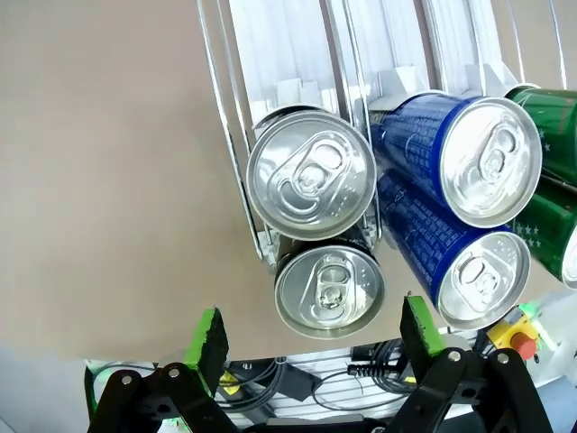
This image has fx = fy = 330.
Query: Compare the depth of the spot at (200, 285) and the spot at (463, 95); which is closer to the camera?
Result: spot at (463, 95)
Query: I'd like the distance from the camera to the spot at (96, 45). Give it in mm.
Result: 213
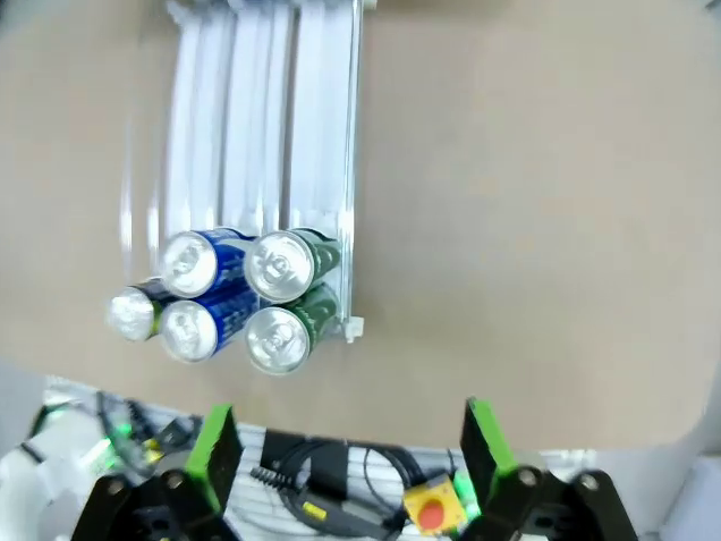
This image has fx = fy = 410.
Query: Compare the depth of the spot at (407, 425) and the spot at (515, 525); which is closer to the camera?
Result: spot at (515, 525)
Query: I'd like the distance from the camera to the spot at (497, 280). Give it in mm.
Result: 408
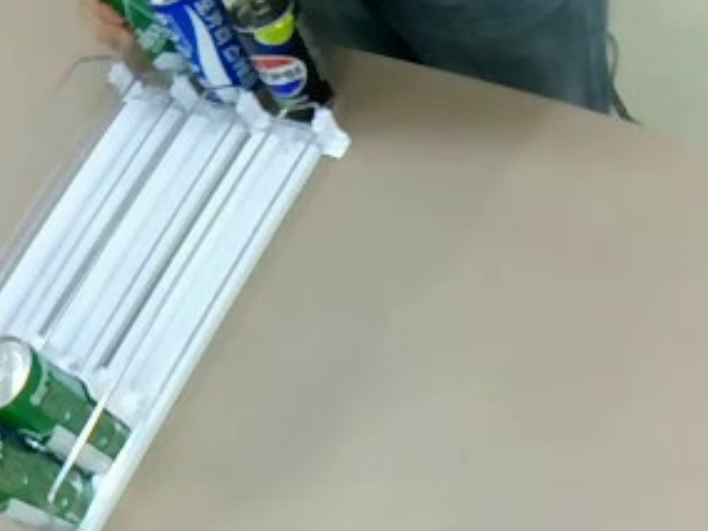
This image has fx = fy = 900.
Query: Compare the depth of the spot at (342, 464) and the spot at (41, 315); which is closer to the camera?
Result: spot at (342, 464)
Query: I'd like the distance from the camera to the spot at (479, 422). Give it in mm.
Result: 574
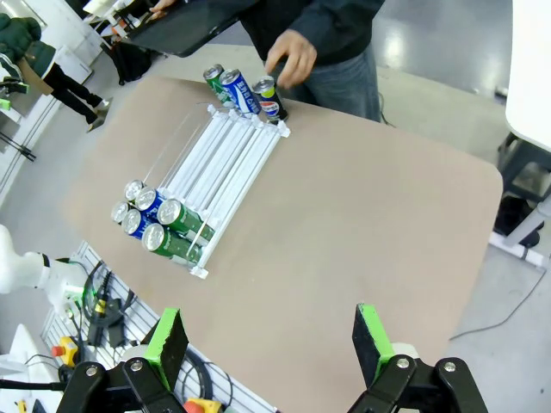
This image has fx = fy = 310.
Query: Compare the depth of the spot at (198, 244) and the spot at (538, 181); which is closer to the camera?
Result: spot at (198, 244)
Query: I'd like the distance from the camera to the spot at (21, 206). Give it in mm.
Result: 2818
